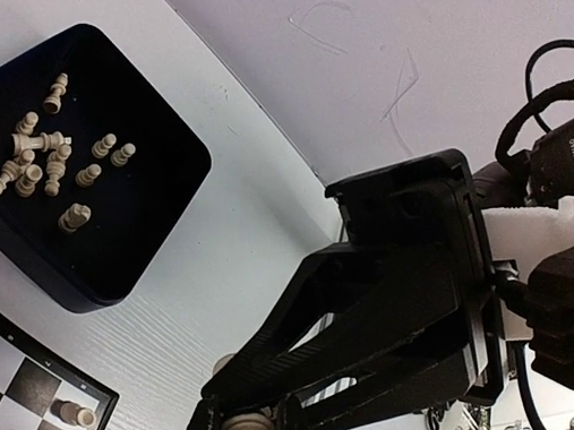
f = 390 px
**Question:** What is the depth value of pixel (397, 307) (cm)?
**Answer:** 10.3

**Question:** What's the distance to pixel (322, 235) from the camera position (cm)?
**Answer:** 57.9

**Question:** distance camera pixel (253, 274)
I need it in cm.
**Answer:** 43.3

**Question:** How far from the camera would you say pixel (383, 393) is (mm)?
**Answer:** 103

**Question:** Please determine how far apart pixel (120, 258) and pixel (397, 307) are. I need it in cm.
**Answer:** 26.0

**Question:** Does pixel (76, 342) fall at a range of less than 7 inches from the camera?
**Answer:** No.

